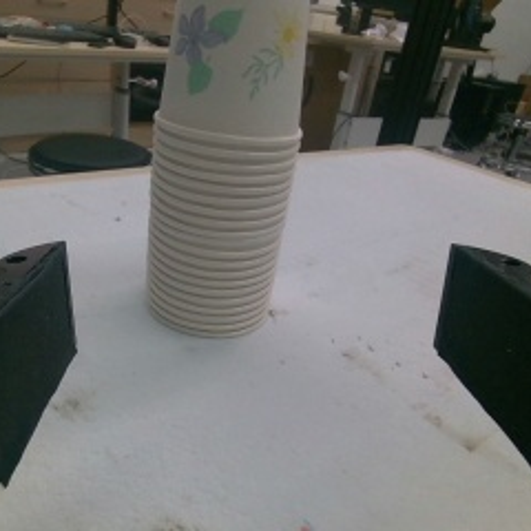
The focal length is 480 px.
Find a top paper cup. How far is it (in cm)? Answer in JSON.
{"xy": [233, 78], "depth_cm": 19.5}
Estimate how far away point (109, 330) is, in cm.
25.2
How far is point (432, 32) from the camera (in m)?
1.30
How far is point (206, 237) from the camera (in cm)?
22.8
